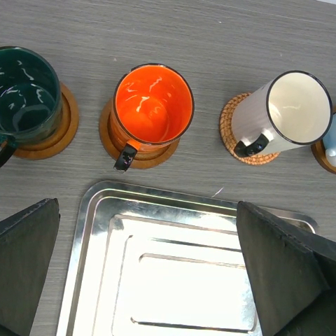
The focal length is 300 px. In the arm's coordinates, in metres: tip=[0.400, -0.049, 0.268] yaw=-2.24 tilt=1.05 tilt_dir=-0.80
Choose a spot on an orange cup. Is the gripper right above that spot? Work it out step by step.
Orange cup: at (154, 105)
Where the gripper would land: (107, 213)
Error right in the picture ≈ 0.056 m
Error up in the picture ≈ 0.140 m
Picture right, in the arm's axes = (cos(yaw), sin(yaw)) = (cos(-2.24), sin(-2.24)) = (-0.620, -0.784)
Picture up, in the arm's axes = (-sin(yaw), cos(yaw)) = (0.784, -0.620)
Move = error right * picture right + error up * picture up = 0.056 * (-0.620, -0.784) + 0.140 * (0.784, -0.620) = (0.075, -0.131) m
Goal = tip + move = (0.400, -0.049) + (0.075, -0.131) = (0.475, -0.180) m
Length of the move = sqrt(0.075^2 + (-0.131)^2) = 0.151 m
Lined up (within 0.02 m)? 0.151 >= 0.02, so no
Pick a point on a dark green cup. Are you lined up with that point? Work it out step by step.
Dark green cup: at (12, 94)
Where the gripper would land: (107, 213)
Error right in the picture ≈ -0.115 m
Error up in the picture ≈ 0.137 m
Picture right, in the arm's axes = (cos(yaw), sin(yaw)) = (cos(-2.24), sin(-2.24)) = (-0.620, -0.784)
Picture up, in the arm's axes = (-sin(yaw), cos(yaw)) = (0.784, -0.620)
Move = error right * picture right + error up * picture up = -0.115 * (-0.620, -0.784) + 0.137 * (0.784, -0.620) = (0.179, 0.005) m
Goal = tip + move = (0.400, -0.049) + (0.179, 0.005) = (0.579, -0.044) m
Length of the move = sqrt(0.179^2 + 0.005^2) = 0.179 m
Lined up (within 0.02 m)? 0.179 >= 0.02, so no
